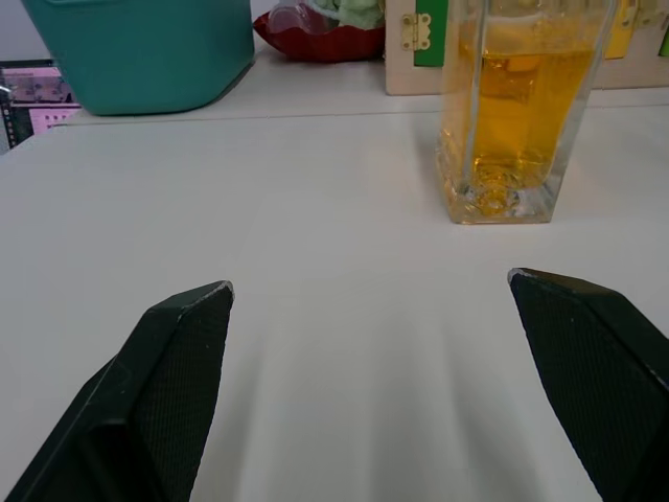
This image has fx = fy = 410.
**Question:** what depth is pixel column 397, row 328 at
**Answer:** 16.5 cm

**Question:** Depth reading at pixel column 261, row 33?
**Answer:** 52.0 cm

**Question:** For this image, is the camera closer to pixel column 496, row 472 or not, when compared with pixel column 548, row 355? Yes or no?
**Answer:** no

